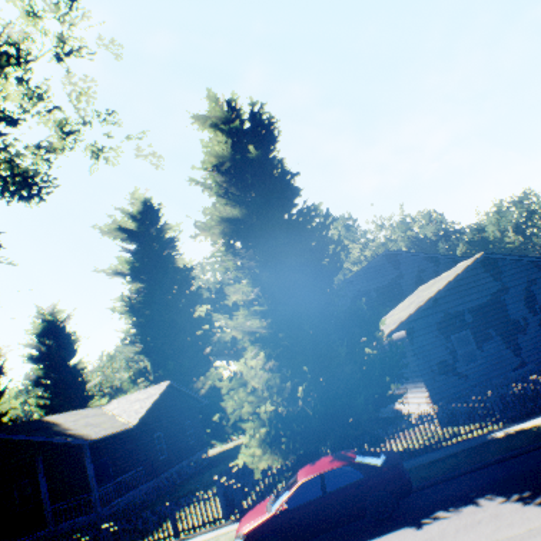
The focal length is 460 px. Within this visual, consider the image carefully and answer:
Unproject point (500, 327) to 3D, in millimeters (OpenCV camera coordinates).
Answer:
(10931, 2700, 20548)

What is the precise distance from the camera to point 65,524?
80.5 feet

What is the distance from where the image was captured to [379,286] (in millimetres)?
31053

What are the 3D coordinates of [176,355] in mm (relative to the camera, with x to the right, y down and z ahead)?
(-8117, 7622, 43309)

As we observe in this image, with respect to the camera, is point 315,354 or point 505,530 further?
point 315,354

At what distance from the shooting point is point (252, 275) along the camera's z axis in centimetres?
1790

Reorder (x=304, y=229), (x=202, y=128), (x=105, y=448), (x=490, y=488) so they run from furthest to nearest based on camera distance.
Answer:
(x=105, y=448)
(x=202, y=128)
(x=304, y=229)
(x=490, y=488)

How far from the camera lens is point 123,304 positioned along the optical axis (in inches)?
1695

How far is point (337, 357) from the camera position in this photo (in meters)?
15.4

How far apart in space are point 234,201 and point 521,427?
42.4 ft

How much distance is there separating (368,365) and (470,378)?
22.6ft

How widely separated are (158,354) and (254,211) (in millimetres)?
28895

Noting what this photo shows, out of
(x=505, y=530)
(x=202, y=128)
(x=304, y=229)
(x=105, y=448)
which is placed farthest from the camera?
(x=105, y=448)

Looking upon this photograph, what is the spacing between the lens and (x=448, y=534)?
946 cm

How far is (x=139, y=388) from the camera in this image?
42787 mm

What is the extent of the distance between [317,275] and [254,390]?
4.67m

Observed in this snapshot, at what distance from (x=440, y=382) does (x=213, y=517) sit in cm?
1044

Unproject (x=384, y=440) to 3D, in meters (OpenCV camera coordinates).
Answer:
(3.84, 5.62, 15.05)

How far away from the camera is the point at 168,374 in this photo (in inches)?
1578

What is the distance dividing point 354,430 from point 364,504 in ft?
12.7

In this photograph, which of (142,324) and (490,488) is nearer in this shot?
(490,488)

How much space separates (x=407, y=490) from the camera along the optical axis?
11.8 m

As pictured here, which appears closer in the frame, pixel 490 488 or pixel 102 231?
pixel 490 488
